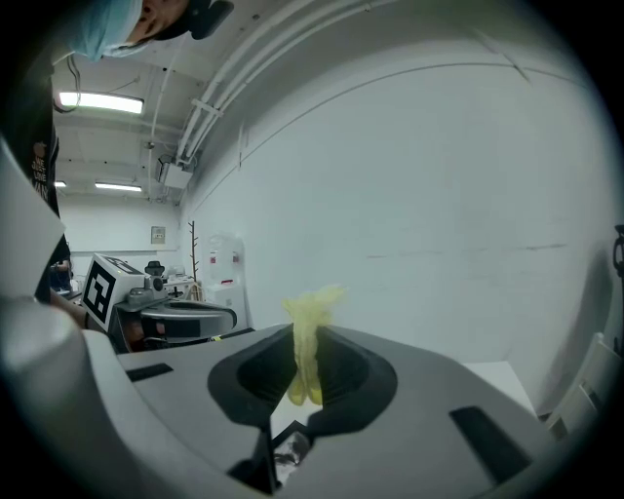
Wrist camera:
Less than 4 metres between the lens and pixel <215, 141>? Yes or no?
yes
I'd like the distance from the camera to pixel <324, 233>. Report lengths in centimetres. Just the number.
81.4
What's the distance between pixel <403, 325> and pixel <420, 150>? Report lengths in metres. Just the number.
0.808
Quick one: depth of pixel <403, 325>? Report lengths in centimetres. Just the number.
56.4
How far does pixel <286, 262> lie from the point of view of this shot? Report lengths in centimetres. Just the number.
98.2
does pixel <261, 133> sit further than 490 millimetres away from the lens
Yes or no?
yes
